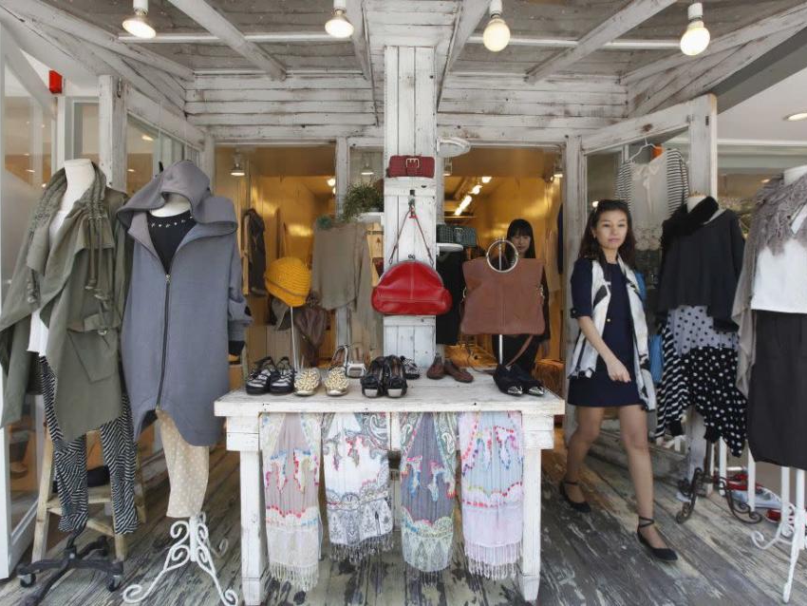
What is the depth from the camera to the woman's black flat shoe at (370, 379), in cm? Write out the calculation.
Opposite edges: (375, 358), (373, 398)
True span across the view ≈ 17.9 cm
Apparent span = sqrt((375 - 373)^2 + (398 - 358)^2) = 40 px
Focal length ≈ 440 px
Distance from the camera = focal length * true span / apparent span = 440 * 17.9 / 40 = 196.9 cm
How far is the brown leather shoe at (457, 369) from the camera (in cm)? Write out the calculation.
Opposite edges: (443, 363), (473, 381)
True span across the view ≈ 18.2 cm
Apparent span = sqrt((473 - 443)^2 + (381 - 363)^2) = 35 px
Distance from the camera = focal length * true span / apparent span = 440 * 18.2 / 35 = 228.8 cm
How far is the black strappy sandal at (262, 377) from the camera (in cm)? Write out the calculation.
Opposite edges: (266, 356), (254, 394)
True span across the view ≈ 19.0 cm
Apparent span = sqrt((266 - 254)^2 + (394 - 356)^2) = 40 px
Distance from the camera = focal length * true span / apparent span = 440 * 19.0 / 40 = 209.0 cm
